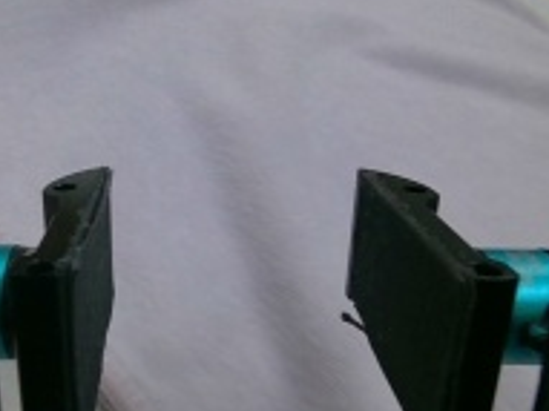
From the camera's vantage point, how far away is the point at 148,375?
0.15m

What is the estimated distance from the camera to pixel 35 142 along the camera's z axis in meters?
0.19

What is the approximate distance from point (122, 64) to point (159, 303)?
0.11 metres

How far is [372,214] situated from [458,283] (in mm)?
27

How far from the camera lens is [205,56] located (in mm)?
259

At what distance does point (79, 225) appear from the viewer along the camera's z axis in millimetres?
81

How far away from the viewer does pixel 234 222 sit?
0.20 metres

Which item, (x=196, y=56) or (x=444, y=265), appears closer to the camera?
(x=444, y=265)

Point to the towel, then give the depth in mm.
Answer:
[311,90], 268 mm

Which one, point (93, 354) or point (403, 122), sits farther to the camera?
point (403, 122)

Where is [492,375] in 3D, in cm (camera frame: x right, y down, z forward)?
(2.5, 2.0, 7.7)

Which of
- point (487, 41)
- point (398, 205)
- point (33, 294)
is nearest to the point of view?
point (33, 294)

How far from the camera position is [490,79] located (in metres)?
0.34

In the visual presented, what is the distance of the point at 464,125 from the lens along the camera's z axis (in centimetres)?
29.1

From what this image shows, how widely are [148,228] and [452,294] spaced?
119 mm

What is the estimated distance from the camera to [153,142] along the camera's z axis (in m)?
0.21

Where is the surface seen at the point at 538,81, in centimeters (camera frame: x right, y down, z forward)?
(13.7, -6.6, 35.4)
